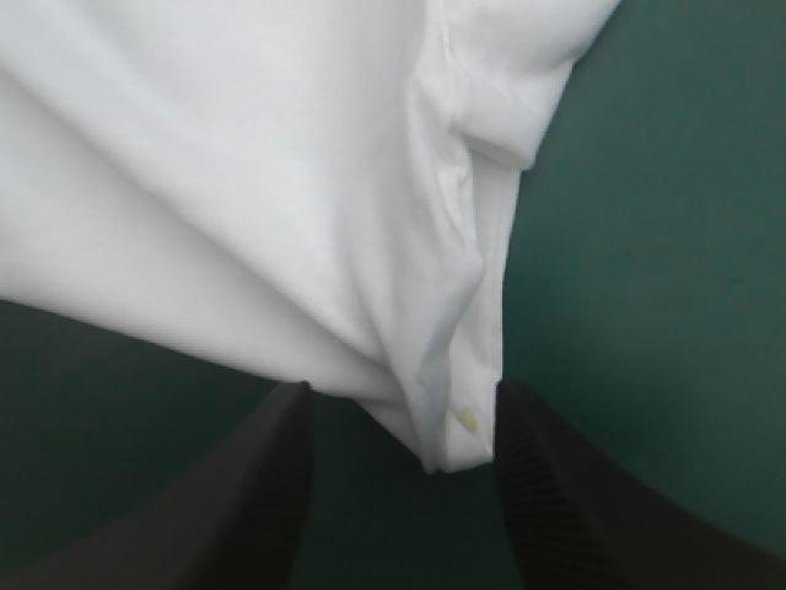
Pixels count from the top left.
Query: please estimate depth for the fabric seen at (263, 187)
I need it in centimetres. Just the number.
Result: 16.1
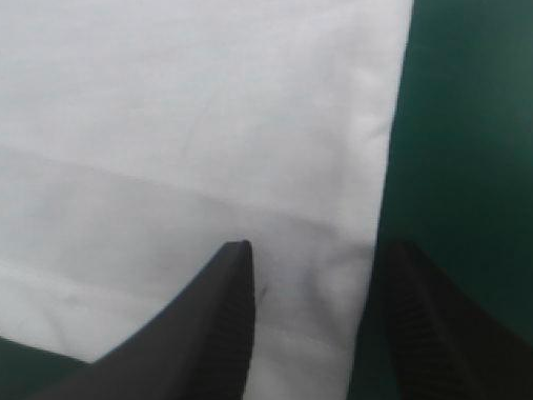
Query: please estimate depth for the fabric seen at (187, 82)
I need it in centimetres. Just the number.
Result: 11.8
